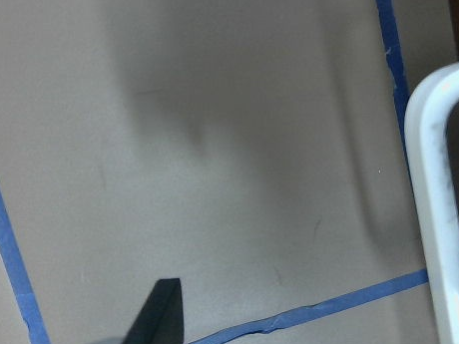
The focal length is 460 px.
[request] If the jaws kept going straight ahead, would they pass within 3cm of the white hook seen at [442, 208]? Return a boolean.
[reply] False
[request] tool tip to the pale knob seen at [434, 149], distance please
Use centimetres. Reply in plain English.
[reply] roughly 6cm
